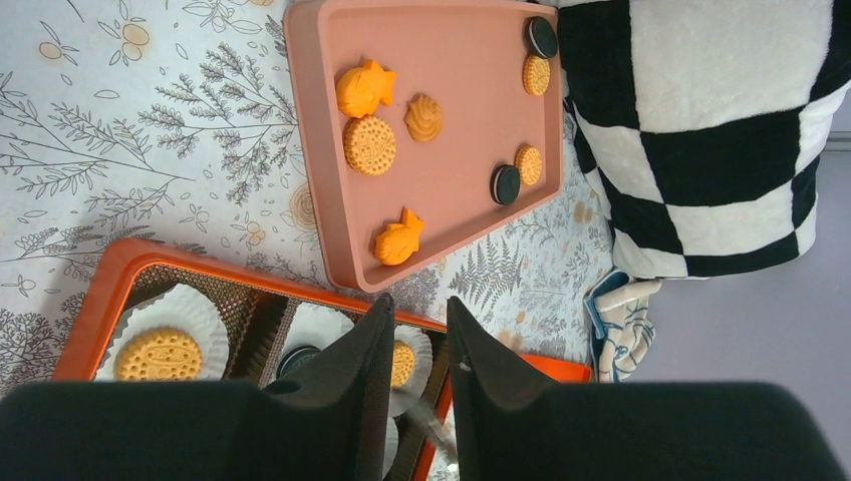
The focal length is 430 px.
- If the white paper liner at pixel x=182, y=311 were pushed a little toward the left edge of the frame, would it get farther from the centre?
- yes
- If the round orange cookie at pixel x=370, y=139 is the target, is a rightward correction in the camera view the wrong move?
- yes
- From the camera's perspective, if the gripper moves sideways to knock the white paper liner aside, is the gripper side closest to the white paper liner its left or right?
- left
